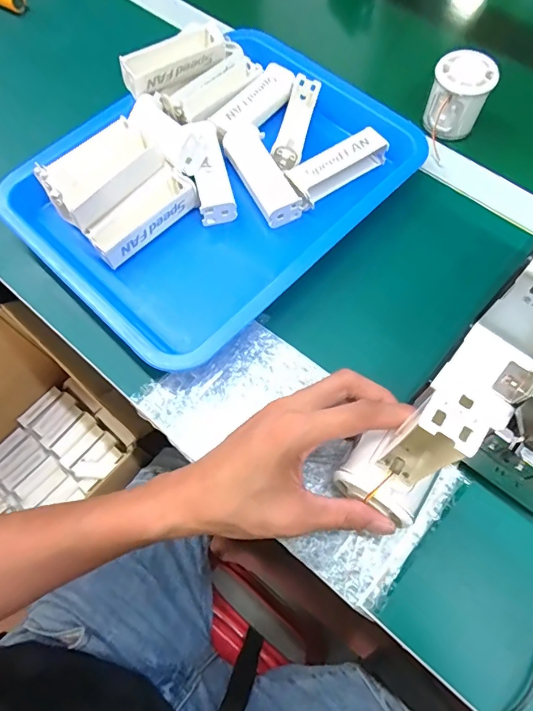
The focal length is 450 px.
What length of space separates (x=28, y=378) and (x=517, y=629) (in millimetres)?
900

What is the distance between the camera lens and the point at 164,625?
0.471 m

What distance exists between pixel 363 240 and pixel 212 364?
7.59 inches

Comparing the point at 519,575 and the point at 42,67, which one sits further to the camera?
the point at 42,67

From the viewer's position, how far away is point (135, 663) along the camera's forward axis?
42.8cm

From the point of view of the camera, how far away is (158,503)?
29.0 cm

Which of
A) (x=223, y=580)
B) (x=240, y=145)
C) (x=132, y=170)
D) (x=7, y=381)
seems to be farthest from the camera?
(x=223, y=580)

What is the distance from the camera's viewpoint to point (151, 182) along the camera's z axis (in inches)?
16.20

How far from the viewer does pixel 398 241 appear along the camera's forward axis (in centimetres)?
44.2

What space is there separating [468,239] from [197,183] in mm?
270

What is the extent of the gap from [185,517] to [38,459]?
2.727 feet

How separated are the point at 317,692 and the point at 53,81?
834mm

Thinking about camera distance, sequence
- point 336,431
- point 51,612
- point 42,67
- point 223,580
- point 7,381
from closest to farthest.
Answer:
point 336,431 → point 51,612 → point 42,67 → point 7,381 → point 223,580

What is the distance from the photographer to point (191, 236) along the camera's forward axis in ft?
1.373

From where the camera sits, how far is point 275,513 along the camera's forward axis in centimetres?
27.5

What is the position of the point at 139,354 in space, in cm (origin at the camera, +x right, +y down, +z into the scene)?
(-9.4, -0.1, 33.6)

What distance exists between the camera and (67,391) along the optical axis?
1029mm

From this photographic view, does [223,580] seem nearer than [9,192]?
No

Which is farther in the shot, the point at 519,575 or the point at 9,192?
the point at 9,192

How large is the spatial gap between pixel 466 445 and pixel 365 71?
1216 millimetres

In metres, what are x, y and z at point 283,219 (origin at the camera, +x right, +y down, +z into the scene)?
(0.016, -0.124, 0.412)

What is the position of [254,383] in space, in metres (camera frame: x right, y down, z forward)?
(-0.009, 0.022, 0.361)

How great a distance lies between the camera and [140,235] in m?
0.391
